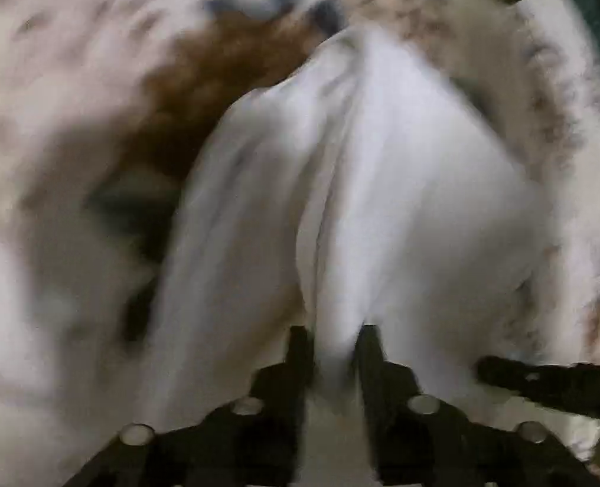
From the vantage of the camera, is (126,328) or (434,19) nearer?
(126,328)

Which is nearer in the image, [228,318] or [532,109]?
[228,318]

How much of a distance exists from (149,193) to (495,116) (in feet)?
0.905

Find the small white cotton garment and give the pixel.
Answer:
(356, 172)

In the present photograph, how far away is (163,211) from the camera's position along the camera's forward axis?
0.150m

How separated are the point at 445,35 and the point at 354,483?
326 mm

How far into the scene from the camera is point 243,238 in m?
0.150

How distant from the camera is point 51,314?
0.126m

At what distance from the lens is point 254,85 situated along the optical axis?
0.167 metres

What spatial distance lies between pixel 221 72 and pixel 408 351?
172 millimetres

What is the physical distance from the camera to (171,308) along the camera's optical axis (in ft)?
0.483

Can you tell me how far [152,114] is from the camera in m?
0.142

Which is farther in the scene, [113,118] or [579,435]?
[579,435]

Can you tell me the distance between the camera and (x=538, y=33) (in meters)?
0.340

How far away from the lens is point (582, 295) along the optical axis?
0.350 meters

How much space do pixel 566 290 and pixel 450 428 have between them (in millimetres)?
360

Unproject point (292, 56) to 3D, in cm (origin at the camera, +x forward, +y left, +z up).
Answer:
(17.6, 0.6, 10.0)

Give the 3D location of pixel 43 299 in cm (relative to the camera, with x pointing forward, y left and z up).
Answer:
(12.4, 10.9, -2.3)
